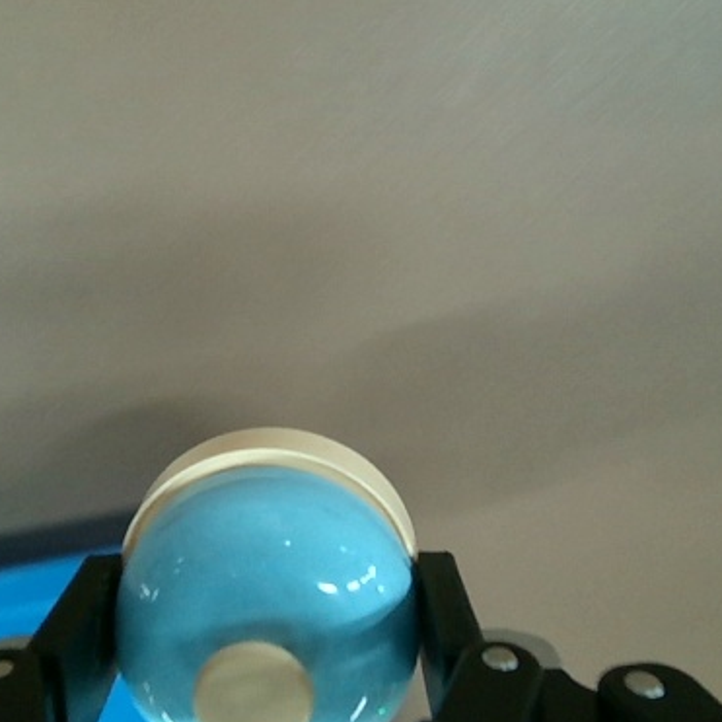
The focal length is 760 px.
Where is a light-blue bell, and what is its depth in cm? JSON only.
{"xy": [267, 608], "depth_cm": 12.3}
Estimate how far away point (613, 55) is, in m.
0.219
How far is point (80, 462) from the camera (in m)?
0.240
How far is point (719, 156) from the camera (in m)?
0.225
